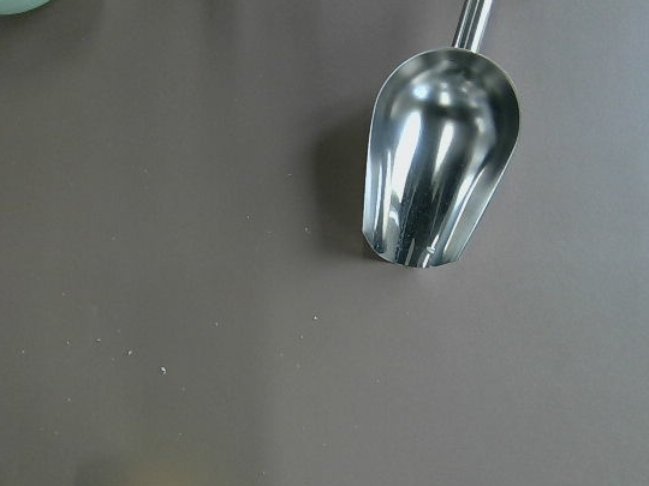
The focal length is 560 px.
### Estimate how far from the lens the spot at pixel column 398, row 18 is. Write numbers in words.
Sixteen inches

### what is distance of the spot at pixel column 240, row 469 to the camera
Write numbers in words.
Fifteen inches

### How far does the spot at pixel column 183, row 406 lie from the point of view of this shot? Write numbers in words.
Fifteen inches

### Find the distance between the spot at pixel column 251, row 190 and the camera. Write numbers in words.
Sixteen inches

